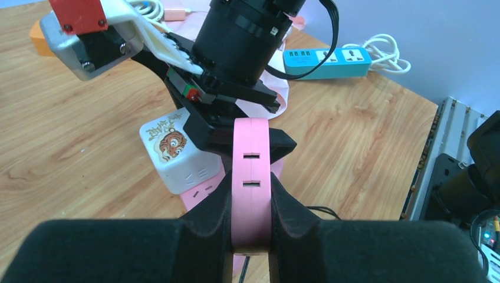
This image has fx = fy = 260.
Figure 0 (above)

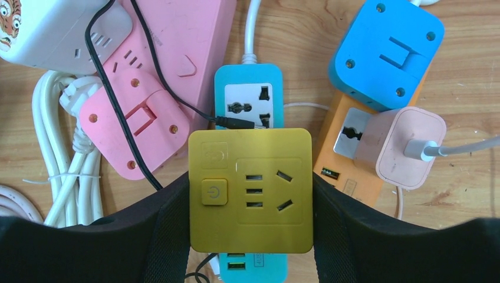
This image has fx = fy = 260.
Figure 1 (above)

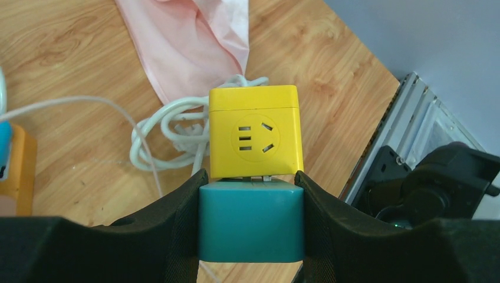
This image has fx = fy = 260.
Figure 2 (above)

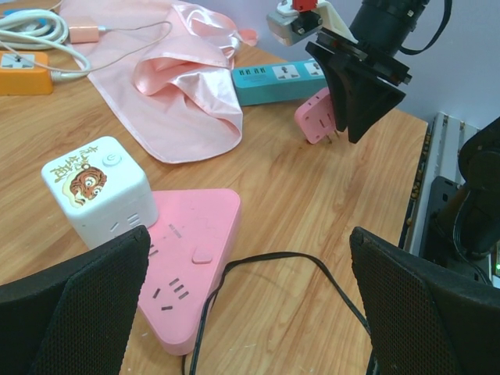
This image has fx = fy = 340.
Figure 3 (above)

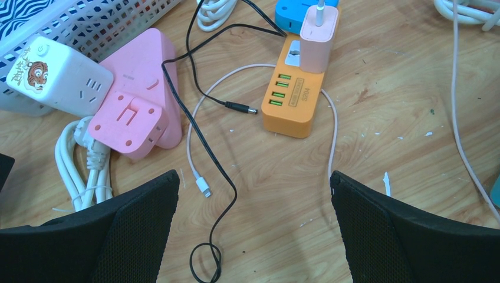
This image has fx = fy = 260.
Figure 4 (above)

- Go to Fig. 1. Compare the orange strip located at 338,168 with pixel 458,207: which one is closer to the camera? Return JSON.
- {"answer": "orange strip located at 338,168"}
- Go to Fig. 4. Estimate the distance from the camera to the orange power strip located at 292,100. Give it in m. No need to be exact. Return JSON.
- {"answer_m": 0.24}
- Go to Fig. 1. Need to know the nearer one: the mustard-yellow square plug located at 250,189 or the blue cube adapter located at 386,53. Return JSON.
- {"answer": "mustard-yellow square plug"}
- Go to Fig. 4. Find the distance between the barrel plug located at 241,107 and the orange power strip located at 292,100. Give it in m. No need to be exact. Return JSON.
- {"answer_m": 0.06}
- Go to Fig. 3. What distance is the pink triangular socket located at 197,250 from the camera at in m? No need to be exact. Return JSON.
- {"answer_m": 0.26}
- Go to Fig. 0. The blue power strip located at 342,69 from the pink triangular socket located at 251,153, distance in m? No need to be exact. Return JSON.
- {"answer_m": 0.41}
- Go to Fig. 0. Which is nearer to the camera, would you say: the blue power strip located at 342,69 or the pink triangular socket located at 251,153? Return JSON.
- {"answer": "pink triangular socket"}
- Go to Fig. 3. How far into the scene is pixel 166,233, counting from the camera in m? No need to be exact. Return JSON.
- {"answer_m": 0.27}
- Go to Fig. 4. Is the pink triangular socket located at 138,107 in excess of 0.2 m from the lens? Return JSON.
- {"answer": true}
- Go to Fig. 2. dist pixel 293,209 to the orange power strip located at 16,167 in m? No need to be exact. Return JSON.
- {"answer_m": 0.23}
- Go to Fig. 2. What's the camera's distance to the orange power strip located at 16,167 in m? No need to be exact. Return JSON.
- {"answer_m": 0.20}
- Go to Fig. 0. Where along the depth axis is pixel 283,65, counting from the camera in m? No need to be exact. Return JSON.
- {"answer_m": 0.45}
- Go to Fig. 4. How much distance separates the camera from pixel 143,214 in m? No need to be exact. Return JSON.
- {"answer_m": 0.10}
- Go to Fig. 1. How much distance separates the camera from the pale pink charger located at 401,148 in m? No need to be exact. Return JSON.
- {"answer_m": 0.13}
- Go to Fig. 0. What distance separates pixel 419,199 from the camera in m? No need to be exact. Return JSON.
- {"answer_m": 0.36}
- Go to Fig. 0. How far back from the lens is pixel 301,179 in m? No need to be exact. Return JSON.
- {"answer_m": 0.34}
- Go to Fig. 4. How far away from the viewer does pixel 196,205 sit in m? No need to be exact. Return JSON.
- {"answer_m": 0.25}
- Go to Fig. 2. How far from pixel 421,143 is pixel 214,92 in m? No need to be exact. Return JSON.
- {"answer_m": 0.46}
